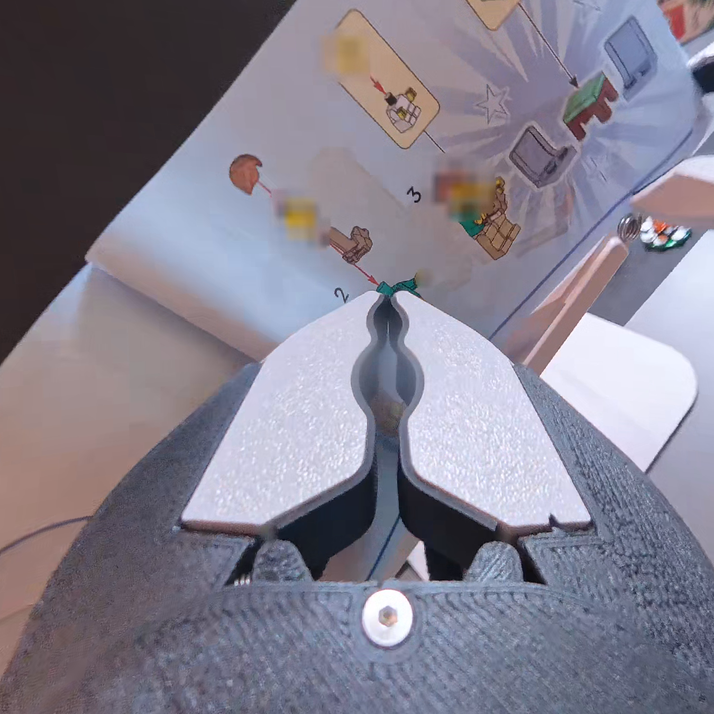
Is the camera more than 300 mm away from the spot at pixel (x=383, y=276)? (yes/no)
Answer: No.
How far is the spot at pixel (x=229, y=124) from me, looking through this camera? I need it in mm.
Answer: 112 mm.
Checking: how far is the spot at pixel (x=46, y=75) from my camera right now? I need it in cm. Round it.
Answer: 10 cm.
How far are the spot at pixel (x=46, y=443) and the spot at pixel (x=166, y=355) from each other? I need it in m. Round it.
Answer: 0.03 m.
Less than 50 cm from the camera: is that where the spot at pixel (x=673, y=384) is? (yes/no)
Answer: Yes.
